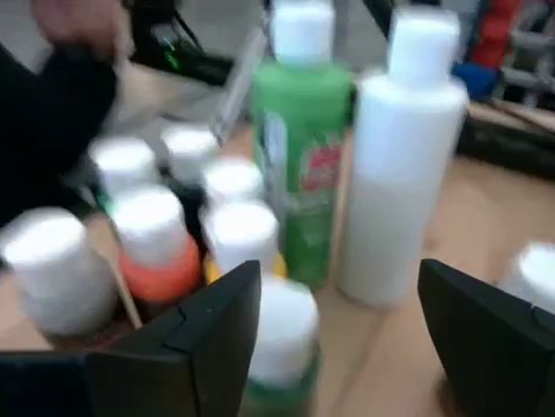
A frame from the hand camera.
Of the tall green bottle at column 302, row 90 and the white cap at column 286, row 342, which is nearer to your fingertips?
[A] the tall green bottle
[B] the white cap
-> B
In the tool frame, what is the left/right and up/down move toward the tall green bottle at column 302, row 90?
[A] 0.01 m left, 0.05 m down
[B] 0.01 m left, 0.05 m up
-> B
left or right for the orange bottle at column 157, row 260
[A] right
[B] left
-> B
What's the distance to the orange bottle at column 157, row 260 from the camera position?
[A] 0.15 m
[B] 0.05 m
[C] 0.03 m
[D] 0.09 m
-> A
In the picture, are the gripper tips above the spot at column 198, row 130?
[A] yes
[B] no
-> B
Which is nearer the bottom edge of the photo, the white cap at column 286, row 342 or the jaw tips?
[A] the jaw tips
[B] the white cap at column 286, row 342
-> B
